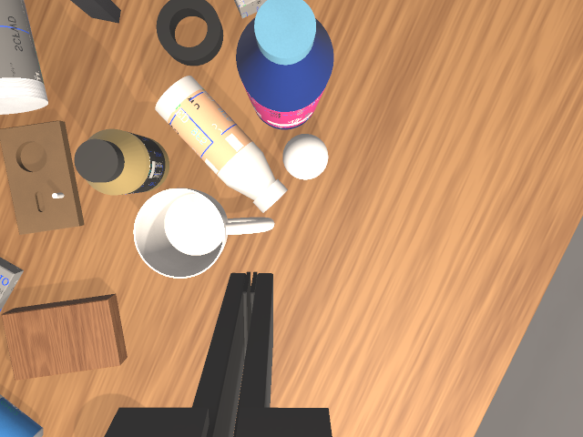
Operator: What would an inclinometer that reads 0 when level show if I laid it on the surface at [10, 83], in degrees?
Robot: 39
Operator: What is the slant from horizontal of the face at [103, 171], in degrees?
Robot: 0
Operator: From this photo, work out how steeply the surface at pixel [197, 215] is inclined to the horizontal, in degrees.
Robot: 0
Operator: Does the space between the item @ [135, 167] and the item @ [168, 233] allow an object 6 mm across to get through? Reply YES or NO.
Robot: YES.
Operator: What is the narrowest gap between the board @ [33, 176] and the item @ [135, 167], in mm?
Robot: 37
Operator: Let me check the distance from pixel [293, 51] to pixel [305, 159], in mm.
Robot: 160
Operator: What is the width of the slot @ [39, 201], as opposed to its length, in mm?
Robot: 7
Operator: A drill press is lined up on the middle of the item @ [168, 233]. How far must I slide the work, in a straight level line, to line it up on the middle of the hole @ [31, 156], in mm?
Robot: 154
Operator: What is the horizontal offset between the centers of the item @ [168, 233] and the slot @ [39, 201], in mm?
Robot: 138
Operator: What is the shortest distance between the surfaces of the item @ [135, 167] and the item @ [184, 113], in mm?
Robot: 20
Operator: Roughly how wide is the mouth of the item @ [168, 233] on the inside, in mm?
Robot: 69
